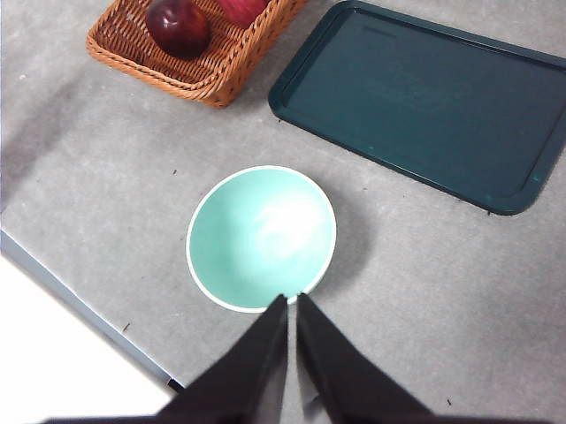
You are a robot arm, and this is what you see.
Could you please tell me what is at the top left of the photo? It is a brown woven basket with dark red, round items in it.
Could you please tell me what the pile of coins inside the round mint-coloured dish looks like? There are no coins in the round mint-coloured dish, as it looks empty.
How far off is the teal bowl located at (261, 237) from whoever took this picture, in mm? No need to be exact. 369 mm
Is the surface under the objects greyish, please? Yes, it is greyish.
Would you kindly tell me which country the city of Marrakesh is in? Morocco
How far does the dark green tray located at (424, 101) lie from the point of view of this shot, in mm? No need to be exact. 380 mm
